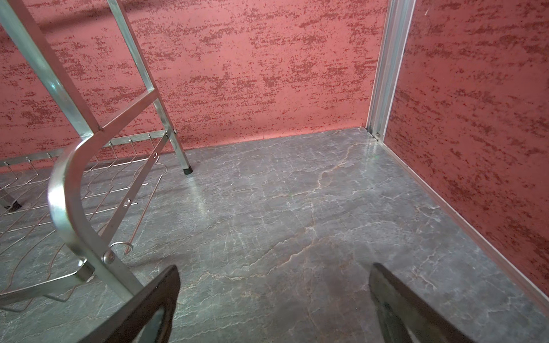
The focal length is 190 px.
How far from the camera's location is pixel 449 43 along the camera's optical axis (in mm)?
284

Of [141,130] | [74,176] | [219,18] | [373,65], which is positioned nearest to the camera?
[74,176]

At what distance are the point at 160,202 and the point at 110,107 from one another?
0.892ft

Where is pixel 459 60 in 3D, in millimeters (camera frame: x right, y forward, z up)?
(266, 273, 141)

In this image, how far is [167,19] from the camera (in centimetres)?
34.9

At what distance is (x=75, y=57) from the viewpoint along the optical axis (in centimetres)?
37.4

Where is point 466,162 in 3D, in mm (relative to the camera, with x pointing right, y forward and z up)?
(283, 279, 5)

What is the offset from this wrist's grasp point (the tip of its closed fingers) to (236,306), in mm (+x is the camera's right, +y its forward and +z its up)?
(-33, 97, -80)

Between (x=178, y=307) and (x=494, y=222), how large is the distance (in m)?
0.397

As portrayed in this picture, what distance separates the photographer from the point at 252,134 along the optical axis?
19.09 inches

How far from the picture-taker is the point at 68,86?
147mm

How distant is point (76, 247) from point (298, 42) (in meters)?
0.424

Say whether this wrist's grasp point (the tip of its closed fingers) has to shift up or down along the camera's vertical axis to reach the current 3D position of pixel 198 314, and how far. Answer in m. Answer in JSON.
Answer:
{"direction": "down", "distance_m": 0.086}

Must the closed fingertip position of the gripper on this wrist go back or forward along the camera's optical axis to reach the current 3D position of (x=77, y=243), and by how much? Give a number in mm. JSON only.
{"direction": "forward", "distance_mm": 42}

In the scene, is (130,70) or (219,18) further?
(130,70)

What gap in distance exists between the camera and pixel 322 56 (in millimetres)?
401

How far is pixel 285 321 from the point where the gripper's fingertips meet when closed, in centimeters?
11.8

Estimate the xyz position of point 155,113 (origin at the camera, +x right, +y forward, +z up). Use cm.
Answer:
(-26.5, 44.2, 11.5)

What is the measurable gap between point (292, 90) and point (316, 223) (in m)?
0.290

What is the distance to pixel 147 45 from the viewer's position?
14.53 inches

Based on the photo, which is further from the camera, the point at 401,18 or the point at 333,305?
the point at 401,18

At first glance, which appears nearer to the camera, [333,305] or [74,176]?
[74,176]

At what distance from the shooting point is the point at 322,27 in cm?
37.4

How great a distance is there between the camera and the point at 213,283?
211 millimetres

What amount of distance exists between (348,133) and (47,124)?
691 millimetres

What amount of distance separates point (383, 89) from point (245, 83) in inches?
11.89

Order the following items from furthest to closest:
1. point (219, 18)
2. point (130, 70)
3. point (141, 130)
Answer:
1. point (141, 130)
2. point (130, 70)
3. point (219, 18)
